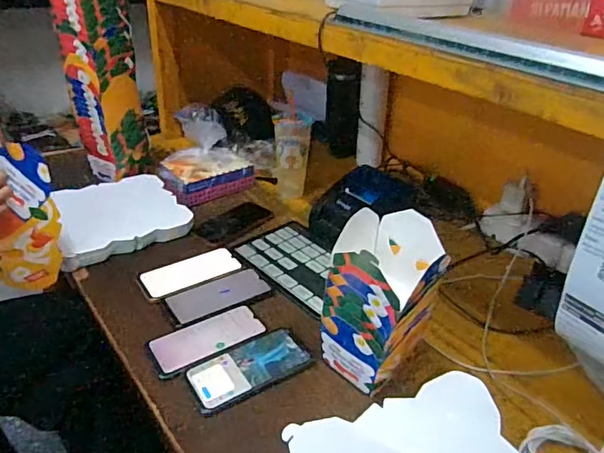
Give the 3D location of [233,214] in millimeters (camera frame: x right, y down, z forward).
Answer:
(-147, -25, 1065)

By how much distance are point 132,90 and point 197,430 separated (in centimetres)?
71.8

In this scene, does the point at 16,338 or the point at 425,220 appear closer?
the point at 425,220

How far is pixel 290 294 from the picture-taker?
2.658ft

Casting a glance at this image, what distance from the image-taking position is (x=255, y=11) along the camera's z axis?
0.842 m

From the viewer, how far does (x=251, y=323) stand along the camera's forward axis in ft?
2.410

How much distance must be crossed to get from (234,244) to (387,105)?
52.7 centimetres

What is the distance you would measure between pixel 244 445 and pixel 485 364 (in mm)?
354

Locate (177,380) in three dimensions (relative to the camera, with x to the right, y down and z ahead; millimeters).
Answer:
(-163, 201, 648)

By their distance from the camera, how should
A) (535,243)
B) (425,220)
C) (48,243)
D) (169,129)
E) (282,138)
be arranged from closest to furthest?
1. (425,220)
2. (48,243)
3. (535,243)
4. (282,138)
5. (169,129)

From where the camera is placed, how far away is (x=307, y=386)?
0.653 m

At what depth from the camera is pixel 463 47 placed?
0.597 meters

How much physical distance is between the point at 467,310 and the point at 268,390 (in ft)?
1.125

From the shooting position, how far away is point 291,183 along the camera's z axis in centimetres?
108.1

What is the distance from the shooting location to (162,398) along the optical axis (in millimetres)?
625

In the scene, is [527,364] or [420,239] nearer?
[420,239]

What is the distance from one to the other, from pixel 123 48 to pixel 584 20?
2.625 ft

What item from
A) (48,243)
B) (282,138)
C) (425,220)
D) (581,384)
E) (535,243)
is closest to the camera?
(425,220)

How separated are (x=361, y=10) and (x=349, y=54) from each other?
0.076 metres

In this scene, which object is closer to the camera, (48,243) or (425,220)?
(425,220)

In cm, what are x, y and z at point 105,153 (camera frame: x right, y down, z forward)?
(-41.6, -15.4, 105.1)

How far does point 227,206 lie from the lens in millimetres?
1062

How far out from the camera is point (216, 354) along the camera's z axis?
683 millimetres
